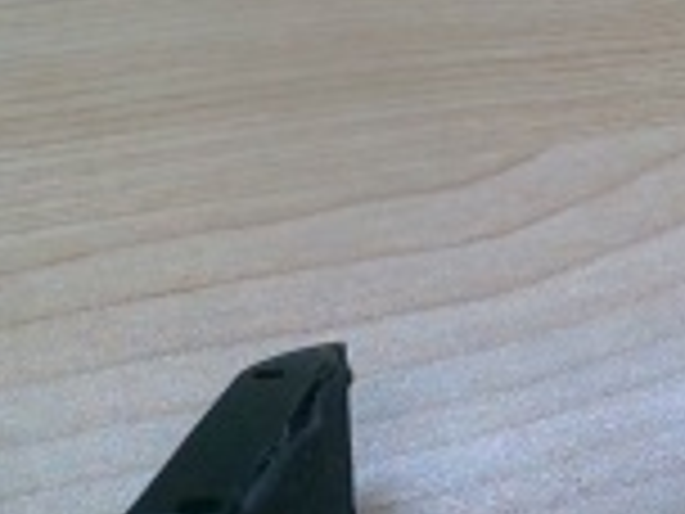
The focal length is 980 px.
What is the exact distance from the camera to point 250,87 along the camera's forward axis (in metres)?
0.153

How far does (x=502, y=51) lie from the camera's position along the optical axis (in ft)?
0.494

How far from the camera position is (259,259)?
134 millimetres

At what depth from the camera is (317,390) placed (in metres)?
0.084

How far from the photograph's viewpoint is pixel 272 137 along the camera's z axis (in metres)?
0.146

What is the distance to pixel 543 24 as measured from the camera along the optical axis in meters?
0.153

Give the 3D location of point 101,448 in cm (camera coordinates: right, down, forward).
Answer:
(-2.8, 2.3, 12.0)

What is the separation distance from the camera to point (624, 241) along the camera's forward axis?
0.127 meters

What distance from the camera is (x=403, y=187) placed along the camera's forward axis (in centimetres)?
13.8

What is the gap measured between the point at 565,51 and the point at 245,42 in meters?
0.049

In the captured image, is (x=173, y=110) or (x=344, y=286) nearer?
(x=344, y=286)

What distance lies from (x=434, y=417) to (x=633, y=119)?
0.055 metres

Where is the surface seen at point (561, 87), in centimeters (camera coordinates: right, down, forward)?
(3.3, -2.5, 14.5)

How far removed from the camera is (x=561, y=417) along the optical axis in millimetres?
113

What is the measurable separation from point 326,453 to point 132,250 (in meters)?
0.062

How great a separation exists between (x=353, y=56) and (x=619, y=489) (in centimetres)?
7.9

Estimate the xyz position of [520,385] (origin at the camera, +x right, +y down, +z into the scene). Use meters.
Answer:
(0.022, 0.016, 0.117)

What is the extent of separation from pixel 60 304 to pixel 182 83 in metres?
0.040

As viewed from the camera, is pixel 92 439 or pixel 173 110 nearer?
pixel 92 439

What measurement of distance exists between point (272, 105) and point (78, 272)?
3.7 cm
